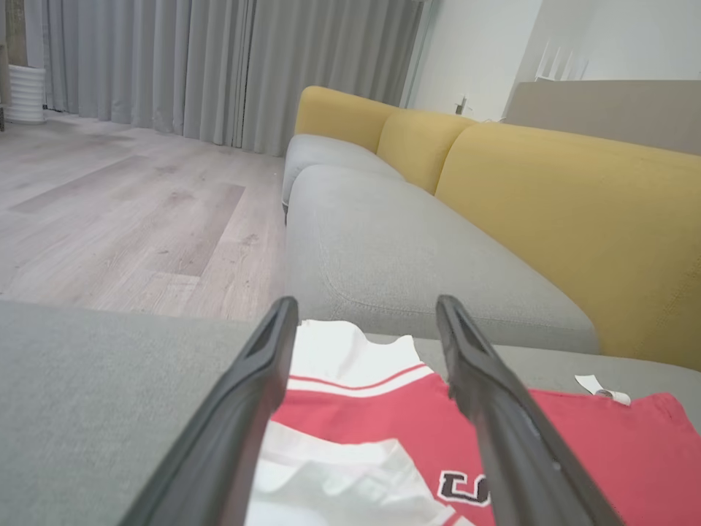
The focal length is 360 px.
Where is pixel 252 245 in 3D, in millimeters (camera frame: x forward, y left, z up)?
(1456, 394, 71)

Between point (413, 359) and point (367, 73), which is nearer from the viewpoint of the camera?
point (413, 359)

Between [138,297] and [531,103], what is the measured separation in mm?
1665

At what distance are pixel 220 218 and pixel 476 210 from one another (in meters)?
1.10

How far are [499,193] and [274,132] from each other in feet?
9.02

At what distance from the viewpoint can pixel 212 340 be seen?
0.32 metres

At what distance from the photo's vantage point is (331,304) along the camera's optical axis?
539mm

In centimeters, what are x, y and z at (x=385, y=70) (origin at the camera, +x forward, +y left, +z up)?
(332.3, -32.8, 177.0)

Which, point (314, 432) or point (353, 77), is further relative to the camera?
point (353, 77)

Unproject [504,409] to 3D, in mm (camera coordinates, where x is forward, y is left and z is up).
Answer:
(69, -31, -29)

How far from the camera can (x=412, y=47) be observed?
3268 mm

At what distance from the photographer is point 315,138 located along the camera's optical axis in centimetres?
231.1

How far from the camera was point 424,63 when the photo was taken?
293.1 centimetres

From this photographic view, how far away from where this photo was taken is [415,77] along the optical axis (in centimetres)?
313.5

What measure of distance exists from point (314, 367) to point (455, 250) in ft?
1.70

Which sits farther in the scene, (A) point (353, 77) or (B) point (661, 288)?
(A) point (353, 77)

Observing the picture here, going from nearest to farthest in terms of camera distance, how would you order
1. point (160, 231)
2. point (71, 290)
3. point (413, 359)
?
1. point (413, 359)
2. point (71, 290)
3. point (160, 231)

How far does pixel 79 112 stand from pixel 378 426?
13.089ft

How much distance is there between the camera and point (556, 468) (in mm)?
57

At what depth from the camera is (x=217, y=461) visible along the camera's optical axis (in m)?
0.06

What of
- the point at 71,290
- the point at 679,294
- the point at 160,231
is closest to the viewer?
the point at 679,294

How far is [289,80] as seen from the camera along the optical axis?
325.1 cm

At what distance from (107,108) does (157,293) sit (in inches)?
119.18
